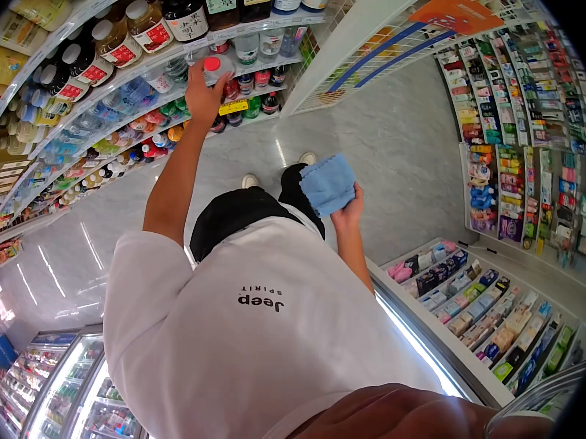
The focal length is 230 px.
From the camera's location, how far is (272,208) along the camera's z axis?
0.496m

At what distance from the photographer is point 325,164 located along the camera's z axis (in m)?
0.575

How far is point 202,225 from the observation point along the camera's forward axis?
471 mm

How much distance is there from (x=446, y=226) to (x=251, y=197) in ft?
7.156

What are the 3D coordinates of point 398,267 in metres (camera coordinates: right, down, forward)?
(0.882, 0.396, 1.705)

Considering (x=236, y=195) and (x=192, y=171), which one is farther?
(x=236, y=195)

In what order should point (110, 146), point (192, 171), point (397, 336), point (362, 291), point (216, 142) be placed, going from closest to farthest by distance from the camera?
point (397, 336), point (362, 291), point (192, 171), point (110, 146), point (216, 142)

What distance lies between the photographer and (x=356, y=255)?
0.526m

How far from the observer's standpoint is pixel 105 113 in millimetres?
425

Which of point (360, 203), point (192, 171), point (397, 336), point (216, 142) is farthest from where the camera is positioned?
point (216, 142)

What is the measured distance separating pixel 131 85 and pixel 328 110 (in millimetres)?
1251

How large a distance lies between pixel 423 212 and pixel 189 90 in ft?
6.459

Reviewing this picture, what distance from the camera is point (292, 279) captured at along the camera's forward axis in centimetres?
29.4

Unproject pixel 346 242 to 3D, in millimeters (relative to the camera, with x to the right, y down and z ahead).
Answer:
(130, 55, 536)

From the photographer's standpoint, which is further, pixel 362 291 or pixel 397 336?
pixel 362 291

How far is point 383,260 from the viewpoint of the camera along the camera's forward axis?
174.5cm

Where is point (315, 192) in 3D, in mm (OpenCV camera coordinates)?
(57, -69, 575)

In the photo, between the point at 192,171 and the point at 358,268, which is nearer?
the point at 192,171

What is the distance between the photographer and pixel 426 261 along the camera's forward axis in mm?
1736

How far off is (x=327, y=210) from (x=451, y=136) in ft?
6.485

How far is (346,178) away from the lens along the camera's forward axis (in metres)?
0.572

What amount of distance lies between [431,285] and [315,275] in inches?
64.30

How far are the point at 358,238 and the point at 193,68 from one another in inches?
21.41
